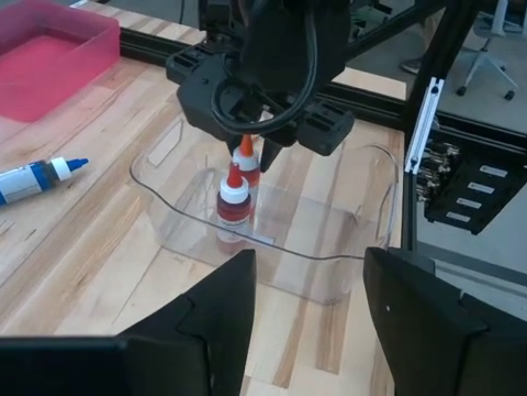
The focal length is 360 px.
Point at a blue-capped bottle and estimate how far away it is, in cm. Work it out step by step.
Position in the image: (0, 188)
Edges: (26, 165), (35, 194)
Size in pixels = √((35 - 26)² + (194 - 165)²) = 30 px
Physical size ≈ 3.4 cm
Depth = focal length × physical size / size in pixels = 360 × 3.4 / 30 = 40.8 cm
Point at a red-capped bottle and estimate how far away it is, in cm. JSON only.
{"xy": [232, 197], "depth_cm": 34.4}
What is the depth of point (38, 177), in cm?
41.3
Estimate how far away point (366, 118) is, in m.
0.640
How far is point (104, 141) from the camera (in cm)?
51.1
